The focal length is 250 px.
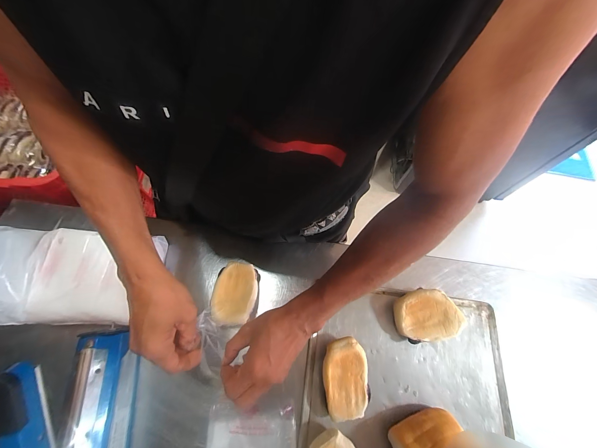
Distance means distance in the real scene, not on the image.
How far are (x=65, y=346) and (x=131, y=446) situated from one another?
19.6cm

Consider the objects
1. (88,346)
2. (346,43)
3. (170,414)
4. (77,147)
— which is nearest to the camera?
(346,43)

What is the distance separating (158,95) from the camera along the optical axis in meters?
0.19

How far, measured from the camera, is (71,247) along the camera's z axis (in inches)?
17.23

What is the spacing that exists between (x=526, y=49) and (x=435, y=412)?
44.9 cm

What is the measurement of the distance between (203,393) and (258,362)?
190 mm

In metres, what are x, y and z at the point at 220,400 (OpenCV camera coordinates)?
(-0.123, 0.280, 0.403)

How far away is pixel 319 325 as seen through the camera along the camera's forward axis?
1.099ft

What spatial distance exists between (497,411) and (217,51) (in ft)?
1.99

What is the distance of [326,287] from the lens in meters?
0.33

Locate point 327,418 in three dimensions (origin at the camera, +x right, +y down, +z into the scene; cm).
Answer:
(4.5, 30.6, 40.1)

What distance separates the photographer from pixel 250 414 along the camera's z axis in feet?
1.32

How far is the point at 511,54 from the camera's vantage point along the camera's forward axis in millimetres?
147

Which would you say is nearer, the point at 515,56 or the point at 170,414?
the point at 515,56

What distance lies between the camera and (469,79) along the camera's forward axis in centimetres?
16.6

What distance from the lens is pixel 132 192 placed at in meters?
0.30

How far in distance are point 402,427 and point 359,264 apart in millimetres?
268

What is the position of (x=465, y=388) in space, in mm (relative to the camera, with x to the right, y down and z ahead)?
(278, 274, 424)

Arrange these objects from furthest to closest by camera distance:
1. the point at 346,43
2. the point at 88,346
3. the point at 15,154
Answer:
the point at 15,154 > the point at 88,346 > the point at 346,43

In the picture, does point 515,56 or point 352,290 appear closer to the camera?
point 515,56

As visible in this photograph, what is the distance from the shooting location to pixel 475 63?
155 mm
